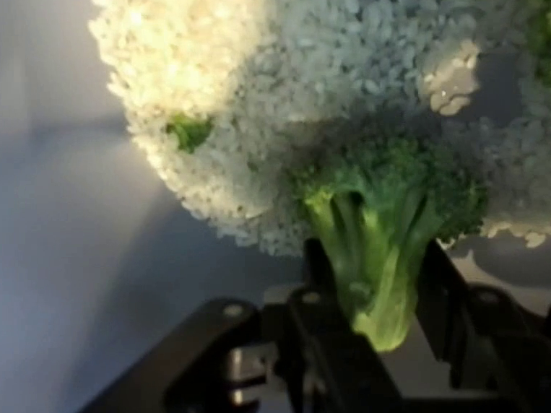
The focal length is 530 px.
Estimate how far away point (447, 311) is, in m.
0.135
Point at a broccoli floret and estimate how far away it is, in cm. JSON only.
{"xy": [185, 127], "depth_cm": 15.9}
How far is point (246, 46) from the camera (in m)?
0.145
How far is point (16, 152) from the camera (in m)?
0.120
